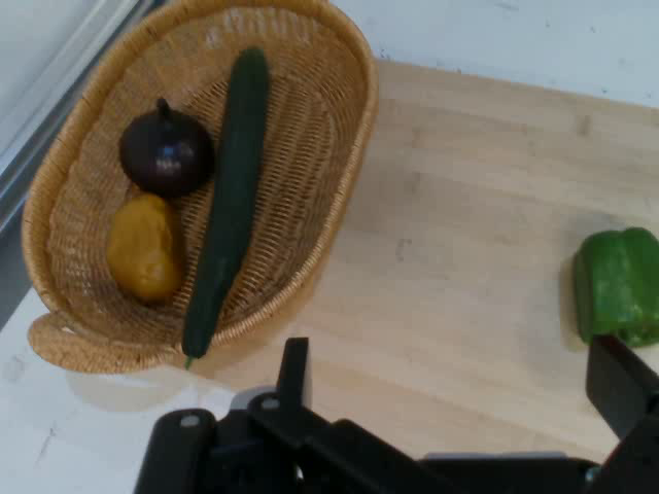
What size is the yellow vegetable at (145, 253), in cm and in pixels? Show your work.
Physical span ≈ 9.1 cm
Edges: (145, 195), (145, 301)
Apparent span = 301 - 195 = 106 px
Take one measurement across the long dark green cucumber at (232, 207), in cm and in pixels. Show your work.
Physical span ≈ 3.4 cm
Edges: (213, 204), (253, 211)
Apparent span = sqrt((253 - 213)^2 + (211 - 204)^2) = 41 px
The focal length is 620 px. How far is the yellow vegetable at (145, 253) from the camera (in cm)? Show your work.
Distance = focal length * physical span / apparent span = 620 * 9.1 / 106 = 53.2 cm
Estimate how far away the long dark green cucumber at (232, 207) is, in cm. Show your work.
Distance = focal length * physical span / apparent span = 620 * 3.4 / 41 = 51.4 cm
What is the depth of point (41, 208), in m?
0.530
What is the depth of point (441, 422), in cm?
47.1
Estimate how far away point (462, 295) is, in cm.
51.2
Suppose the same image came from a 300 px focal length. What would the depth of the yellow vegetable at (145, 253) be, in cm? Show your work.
Distance = focal length * physical span / apparent span = 300 * 9.1 / 106 = 25.8 cm
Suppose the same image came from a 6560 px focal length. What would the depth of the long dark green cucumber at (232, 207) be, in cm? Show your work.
Distance = focal length * physical span / apparent span = 6560 * 3.4 / 41 = 544.0 cm
